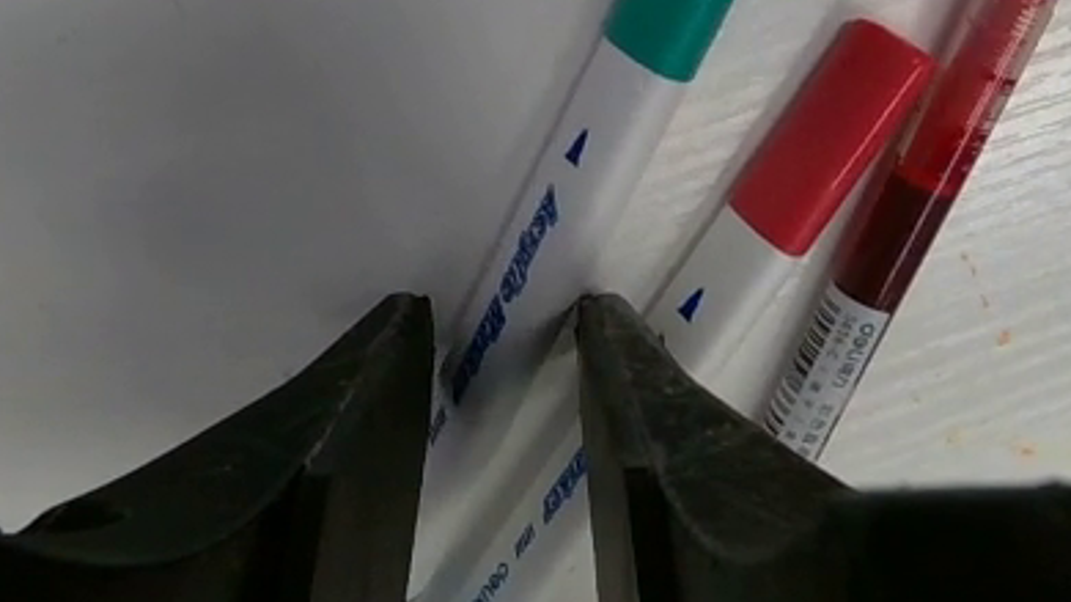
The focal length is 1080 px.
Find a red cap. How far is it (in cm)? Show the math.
Location: (866, 83)
Endpoints: (761, 234), (899, 36)
Size in pixels = √((899 − 761)² + (234 − 36)²) = 241 px
Actual size ≈ 3.0 cm
Depth = focal length × actual size ÷ size in pixels = 1080 × 3.0 ÷ 241 = 13.4 cm
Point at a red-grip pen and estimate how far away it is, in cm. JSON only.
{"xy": [902, 213], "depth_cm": 14.1}
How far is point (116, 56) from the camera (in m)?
0.133
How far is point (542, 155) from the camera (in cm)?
14.1
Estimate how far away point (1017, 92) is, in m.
0.142
